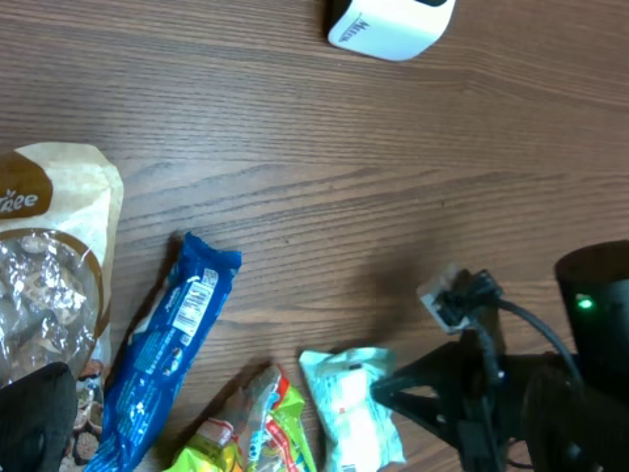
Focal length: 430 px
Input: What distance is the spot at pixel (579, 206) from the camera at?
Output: Around 21 inches
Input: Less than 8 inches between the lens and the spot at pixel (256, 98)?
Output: No
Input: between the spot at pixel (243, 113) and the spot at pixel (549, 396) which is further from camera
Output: The spot at pixel (243, 113)
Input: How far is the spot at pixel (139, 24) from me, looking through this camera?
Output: Around 12 inches
